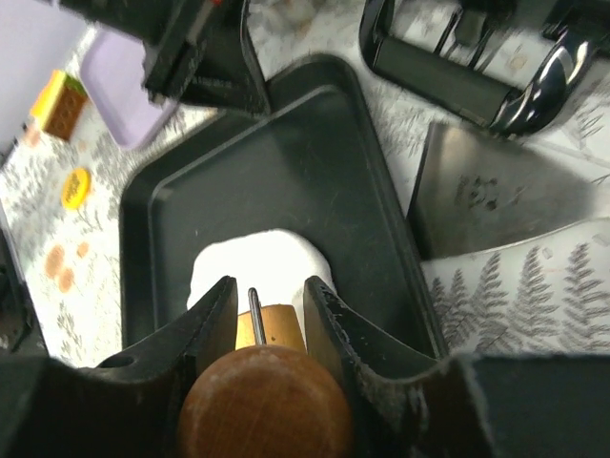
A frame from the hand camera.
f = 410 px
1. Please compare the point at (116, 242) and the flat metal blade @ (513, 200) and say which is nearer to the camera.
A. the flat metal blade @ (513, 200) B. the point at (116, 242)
A
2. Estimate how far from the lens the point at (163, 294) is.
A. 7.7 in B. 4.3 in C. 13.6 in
C
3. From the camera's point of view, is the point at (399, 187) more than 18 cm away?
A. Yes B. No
A
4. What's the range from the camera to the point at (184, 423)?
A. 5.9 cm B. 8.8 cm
A
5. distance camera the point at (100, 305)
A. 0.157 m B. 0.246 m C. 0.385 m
C
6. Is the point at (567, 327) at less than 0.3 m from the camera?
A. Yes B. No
A
